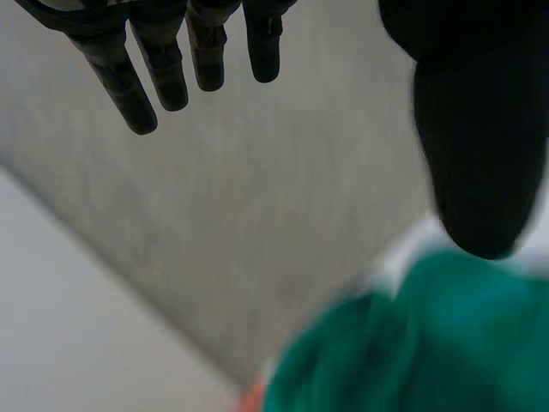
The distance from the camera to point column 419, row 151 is 58.1cm.
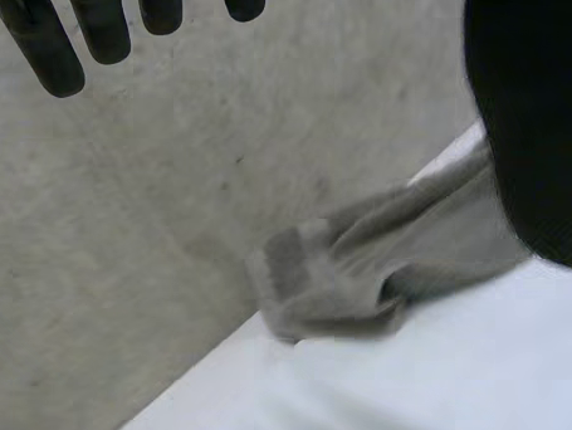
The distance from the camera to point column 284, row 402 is 37.1cm.
